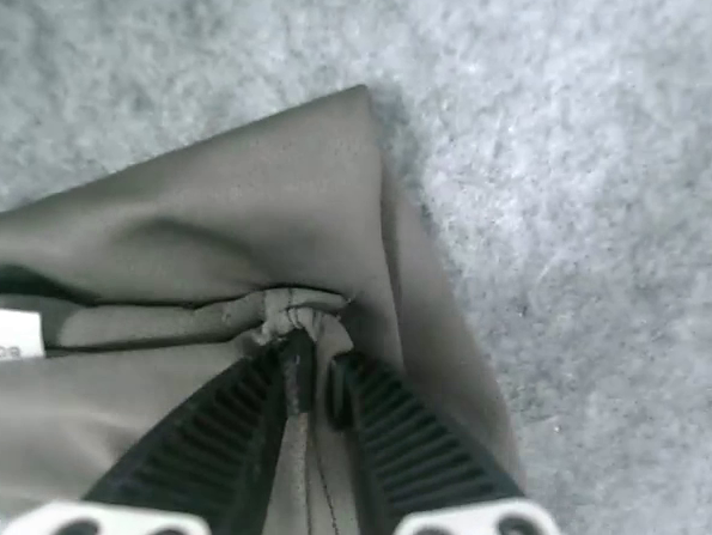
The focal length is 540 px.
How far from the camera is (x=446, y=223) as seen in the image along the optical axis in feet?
0.455

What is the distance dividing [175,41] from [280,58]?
24 millimetres

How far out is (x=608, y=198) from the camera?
0.139 metres

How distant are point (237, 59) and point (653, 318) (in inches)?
5.13

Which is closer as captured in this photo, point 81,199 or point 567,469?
point 81,199

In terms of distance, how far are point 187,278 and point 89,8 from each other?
63 millimetres

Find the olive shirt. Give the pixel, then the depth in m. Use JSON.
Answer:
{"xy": [202, 248], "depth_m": 0.123}

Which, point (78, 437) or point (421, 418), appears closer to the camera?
point (421, 418)

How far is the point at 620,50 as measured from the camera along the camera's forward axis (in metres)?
0.124

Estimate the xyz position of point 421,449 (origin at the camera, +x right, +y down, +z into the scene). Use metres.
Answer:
(0.011, 0.032, 0.095)

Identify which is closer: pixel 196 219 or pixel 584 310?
pixel 196 219

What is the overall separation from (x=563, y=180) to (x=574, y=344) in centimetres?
5.0

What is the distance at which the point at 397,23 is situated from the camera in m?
0.119

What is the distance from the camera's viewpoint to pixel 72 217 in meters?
0.116

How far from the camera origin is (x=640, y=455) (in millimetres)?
177

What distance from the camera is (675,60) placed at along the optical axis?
0.125 m

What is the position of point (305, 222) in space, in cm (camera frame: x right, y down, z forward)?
(-1.1, -1.0, 12.0)

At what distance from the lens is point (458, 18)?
11.9 cm
